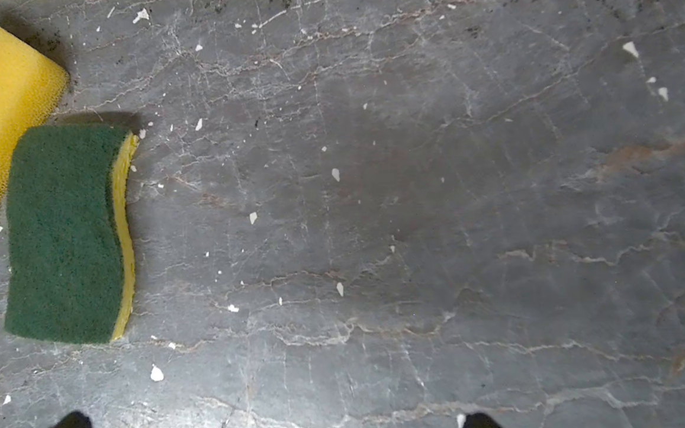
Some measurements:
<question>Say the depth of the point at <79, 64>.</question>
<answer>23.0 cm.</answer>
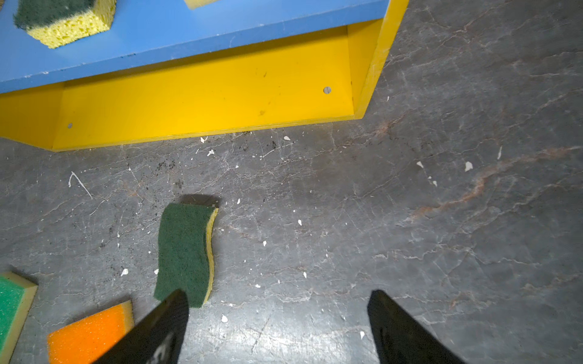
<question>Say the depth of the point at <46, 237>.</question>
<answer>33.0 cm.</answer>
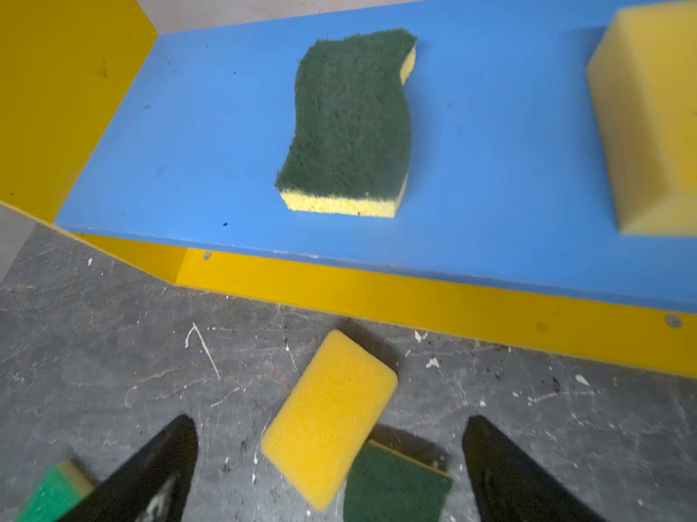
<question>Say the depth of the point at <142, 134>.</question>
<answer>22.7 cm.</answer>
